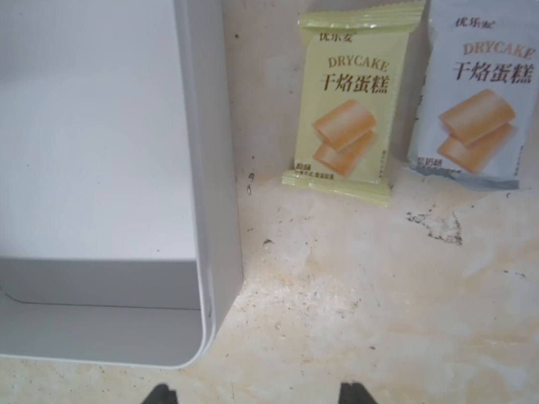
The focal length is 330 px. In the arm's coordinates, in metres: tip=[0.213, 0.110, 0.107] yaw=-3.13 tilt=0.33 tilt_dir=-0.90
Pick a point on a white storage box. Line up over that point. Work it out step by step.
White storage box: at (19, 34)
Where the gripper would land: (296, 257)
Error right in the picture: about -0.162 m
Error up in the picture: about 0.117 m
Picture right, in the arm's axes = (cos(yaw), sin(yaw)) = (cos(-3.13), sin(-3.13)) = (-1.000, -0.012)
Picture up, in the arm's axes = (-sin(yaw), cos(yaw)) = (0.012, -1.000)
Move = error right * picture right + error up * picture up = -0.162 * (-1.000, -0.012) + 0.117 * (0.012, -1.000) = (0.163, -0.115) m
Target = tip + move = (0.213, 0.110) + (0.163, -0.115) = (0.376, -0.005) m
Distance to move = sqrt(0.163^2 + (-0.115)^2) = 0.199 m
Lined up before moving (within 0.02 m)? 0.199 >= 0.02, so no
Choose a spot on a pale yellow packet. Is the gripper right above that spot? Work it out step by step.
Pale yellow packet: at (355, 42)
Where the gripper would land: (296, 257)
Error right in the picture: about 0.024 m
Error up in the picture: about 0.105 m
Picture right, in the arm's axes = (cos(yaw), sin(yaw)) = (cos(-3.13), sin(-3.13)) = (-1.000, -0.012)
Picture up, in the arm's axes = (-sin(yaw), cos(yaw)) = (0.012, -1.000)
Move = error right * picture right + error up * picture up = 0.024 * (-1.000, -0.012) + 0.105 * (0.012, -1.000) = (-0.023, -0.105) m
Target = tip + move = (0.213, 0.110) + (-0.023, -0.105) = (0.190, 0.005) m
Distance to move = sqrt((-0.023)^2 + (-0.105)^2) = 0.107 m
Lined up (within 0.02 m)? 0.107 >= 0.02, so no
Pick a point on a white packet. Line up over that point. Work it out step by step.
White packet: at (497, 16)
Where the gripper would land: (296, 257)
Error right in the picture: about 0.082 m
Error up in the picture: about 0.113 m
Picture right, in the arm's axes = (cos(yaw), sin(yaw)) = (cos(-3.13), sin(-3.13)) = (-1.000, -0.012)
Picture up, in the arm's axes = (-sin(yaw), cos(yaw)) = (0.012, -1.000)
Move = error right * picture right + error up * picture up = 0.082 * (-1.000, -0.012) + 0.113 * (0.012, -1.000) = (-0.081, -0.114) m
Target = tip + move = (0.213, 0.110) + (-0.081, -0.114) = (0.132, -0.004) m
Distance to move = sqrt((-0.081)^2 + (-0.114)^2) = 0.140 m
Lined up before moving (within 0.02 m)? 0.140 >= 0.02, so no
